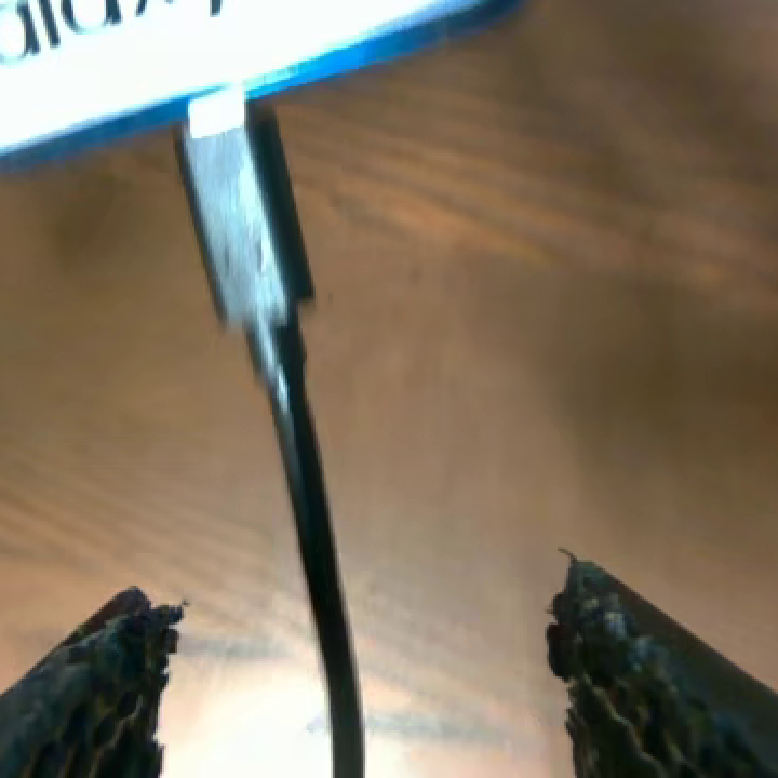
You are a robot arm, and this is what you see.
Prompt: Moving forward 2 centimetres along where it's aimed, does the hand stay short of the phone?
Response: no

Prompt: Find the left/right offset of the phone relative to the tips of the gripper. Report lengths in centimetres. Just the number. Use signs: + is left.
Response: 3.1

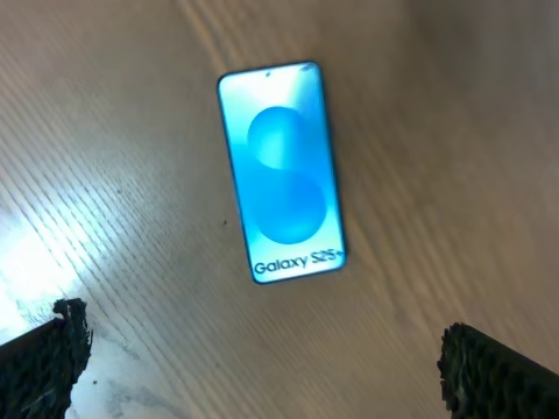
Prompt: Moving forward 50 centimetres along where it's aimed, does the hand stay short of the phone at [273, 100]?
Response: no

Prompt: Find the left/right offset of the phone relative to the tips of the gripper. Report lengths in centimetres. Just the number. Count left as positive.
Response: -0.7

